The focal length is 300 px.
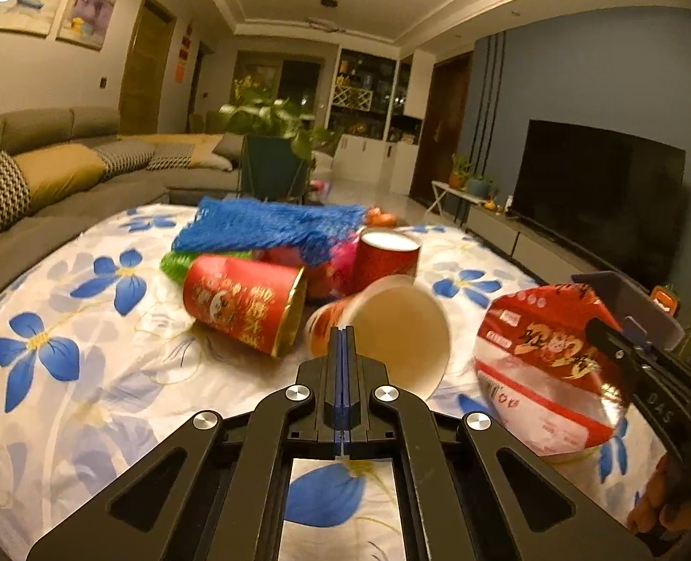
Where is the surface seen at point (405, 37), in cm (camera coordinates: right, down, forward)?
(97.4, -383.6, 341.8)

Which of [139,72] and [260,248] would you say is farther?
[139,72]

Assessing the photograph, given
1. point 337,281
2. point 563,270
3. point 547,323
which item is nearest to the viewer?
point 547,323

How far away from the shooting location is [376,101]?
14.520 feet

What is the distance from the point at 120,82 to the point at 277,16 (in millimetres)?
2893

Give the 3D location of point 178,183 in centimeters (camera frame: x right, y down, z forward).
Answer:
(-95.6, -54.2, 142.0)

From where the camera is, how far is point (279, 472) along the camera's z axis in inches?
2.21

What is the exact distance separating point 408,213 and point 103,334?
338.7 cm

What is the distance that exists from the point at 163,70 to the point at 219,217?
3745mm

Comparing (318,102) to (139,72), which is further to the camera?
(318,102)

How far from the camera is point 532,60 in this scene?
1.74 metres

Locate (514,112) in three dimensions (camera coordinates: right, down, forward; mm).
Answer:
(1661, -1611, 2171)

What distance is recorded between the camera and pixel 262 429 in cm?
6.5

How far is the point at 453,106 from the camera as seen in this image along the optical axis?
10.773 ft

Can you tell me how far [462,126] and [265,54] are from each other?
11.659 ft

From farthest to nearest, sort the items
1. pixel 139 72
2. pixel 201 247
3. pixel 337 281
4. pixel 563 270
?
pixel 139 72 > pixel 563 270 > pixel 337 281 > pixel 201 247

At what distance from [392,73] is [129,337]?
553.1cm

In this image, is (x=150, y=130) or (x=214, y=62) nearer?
(x=150, y=130)

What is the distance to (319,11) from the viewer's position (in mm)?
2877

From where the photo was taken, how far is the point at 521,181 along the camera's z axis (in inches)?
79.24

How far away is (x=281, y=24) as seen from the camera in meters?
3.38

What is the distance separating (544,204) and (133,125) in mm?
3853

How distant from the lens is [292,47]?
380.3 cm
